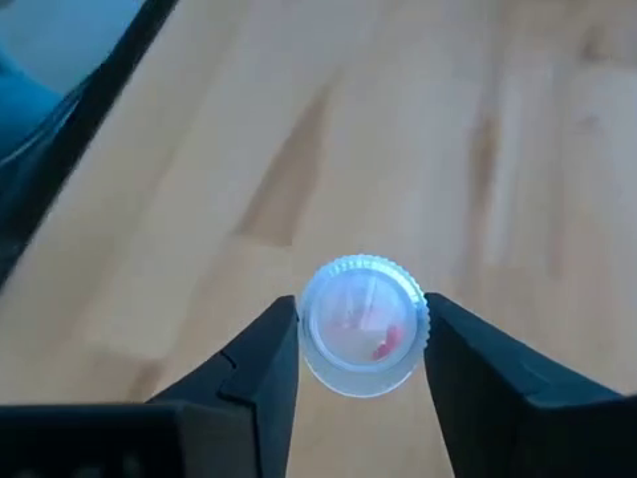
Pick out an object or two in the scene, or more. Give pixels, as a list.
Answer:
- clear white-capped medicine bottle [362, 327]

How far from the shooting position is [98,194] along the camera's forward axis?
0.760ft

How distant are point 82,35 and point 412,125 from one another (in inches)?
8.90

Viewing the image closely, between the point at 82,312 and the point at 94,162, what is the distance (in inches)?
3.41

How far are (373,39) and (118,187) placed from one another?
0.593ft

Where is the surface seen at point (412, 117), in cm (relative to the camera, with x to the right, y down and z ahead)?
(5.4, -7.0, 24.8)

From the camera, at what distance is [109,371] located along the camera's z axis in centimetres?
19.3

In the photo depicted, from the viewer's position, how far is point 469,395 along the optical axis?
0.245 ft

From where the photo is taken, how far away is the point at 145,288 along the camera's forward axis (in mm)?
209

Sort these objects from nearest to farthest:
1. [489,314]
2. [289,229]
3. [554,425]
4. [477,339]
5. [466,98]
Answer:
[554,425] → [477,339] → [489,314] → [289,229] → [466,98]

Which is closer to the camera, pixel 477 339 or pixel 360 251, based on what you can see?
pixel 477 339

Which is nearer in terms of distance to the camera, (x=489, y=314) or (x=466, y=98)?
(x=489, y=314)

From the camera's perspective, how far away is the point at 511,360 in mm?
70

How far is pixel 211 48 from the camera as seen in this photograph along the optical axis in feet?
0.904

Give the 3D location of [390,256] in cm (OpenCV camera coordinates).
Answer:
(3.6, 0.9, 21.3)

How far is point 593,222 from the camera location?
0.218 meters

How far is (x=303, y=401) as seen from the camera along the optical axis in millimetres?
186

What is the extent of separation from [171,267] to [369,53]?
0.177 m
